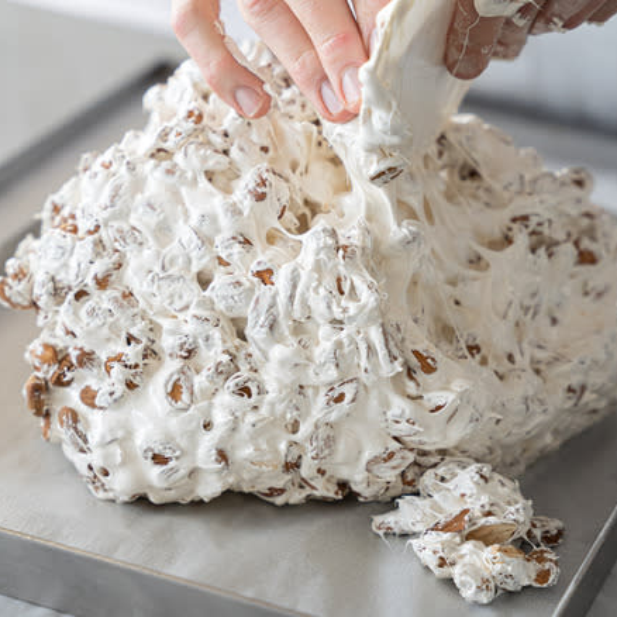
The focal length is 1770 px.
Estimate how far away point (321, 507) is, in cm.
93.5
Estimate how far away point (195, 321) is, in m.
0.904
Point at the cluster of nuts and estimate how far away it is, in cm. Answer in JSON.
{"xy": [476, 531], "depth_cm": 89.2}
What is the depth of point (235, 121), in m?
0.948
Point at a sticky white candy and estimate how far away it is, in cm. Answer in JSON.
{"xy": [321, 300], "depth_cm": 88.8}
